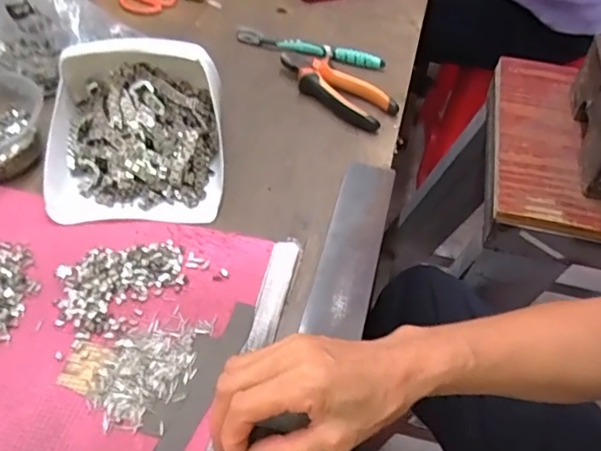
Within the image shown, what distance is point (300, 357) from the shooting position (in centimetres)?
31.1

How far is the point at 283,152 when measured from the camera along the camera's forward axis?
0.561m

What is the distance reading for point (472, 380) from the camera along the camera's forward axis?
13.70 inches

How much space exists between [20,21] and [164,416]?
0.395 meters

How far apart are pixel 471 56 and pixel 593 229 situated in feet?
2.568

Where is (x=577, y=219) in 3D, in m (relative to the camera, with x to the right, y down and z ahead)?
(0.293, -0.007, 0.546)

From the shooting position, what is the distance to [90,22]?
62.0 centimetres

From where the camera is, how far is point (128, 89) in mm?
504

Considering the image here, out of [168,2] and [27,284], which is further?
[168,2]

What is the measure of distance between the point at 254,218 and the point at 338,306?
12.3 centimetres

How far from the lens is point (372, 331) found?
59.6 cm

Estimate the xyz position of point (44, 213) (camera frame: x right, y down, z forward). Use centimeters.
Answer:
(-22.1, -1.0, 48.0)

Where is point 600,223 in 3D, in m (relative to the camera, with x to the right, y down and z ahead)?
(0.315, -0.003, 0.541)

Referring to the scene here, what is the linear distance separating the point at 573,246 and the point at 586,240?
0.046 feet

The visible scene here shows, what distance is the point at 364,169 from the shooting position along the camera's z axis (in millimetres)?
529

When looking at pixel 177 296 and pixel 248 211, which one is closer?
pixel 177 296

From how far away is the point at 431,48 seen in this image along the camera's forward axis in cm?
123.3

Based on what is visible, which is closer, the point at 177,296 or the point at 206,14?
the point at 177,296

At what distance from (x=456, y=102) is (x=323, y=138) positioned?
0.888 metres

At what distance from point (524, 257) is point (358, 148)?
0.234m

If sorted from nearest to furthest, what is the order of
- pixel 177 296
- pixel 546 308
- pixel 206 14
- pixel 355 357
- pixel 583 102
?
pixel 355 357 < pixel 546 308 < pixel 177 296 < pixel 583 102 < pixel 206 14

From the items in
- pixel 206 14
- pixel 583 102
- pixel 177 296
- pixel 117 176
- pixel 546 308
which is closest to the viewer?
pixel 546 308

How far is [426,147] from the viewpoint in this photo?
4.835 feet
